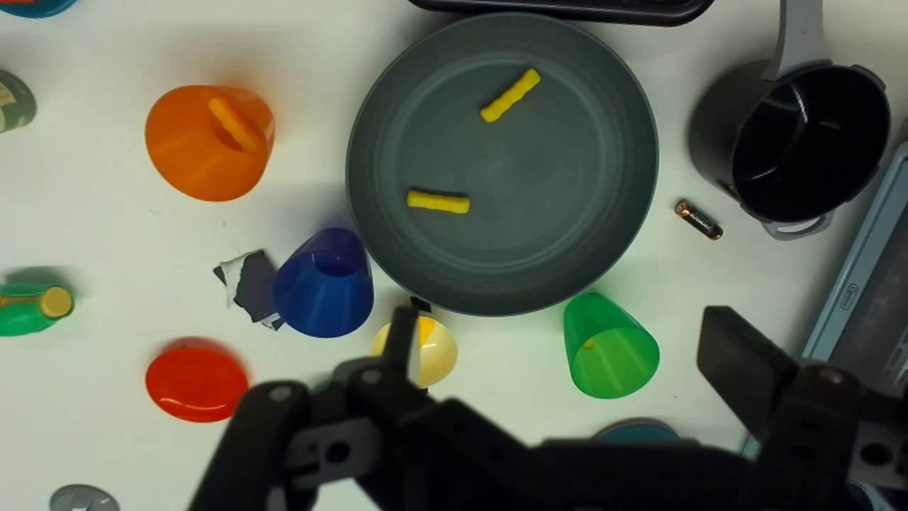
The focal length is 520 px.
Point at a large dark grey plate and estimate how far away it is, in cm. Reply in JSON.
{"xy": [538, 213], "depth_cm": 46.7}
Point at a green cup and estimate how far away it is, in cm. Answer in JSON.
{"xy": [610, 354], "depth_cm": 50.5}
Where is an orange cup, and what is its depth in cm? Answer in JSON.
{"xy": [206, 155], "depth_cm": 40.4}
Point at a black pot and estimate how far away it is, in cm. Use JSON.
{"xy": [716, 134], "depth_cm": 39.6}
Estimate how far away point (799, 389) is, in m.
0.109
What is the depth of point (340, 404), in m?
0.113
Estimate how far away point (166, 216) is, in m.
0.451
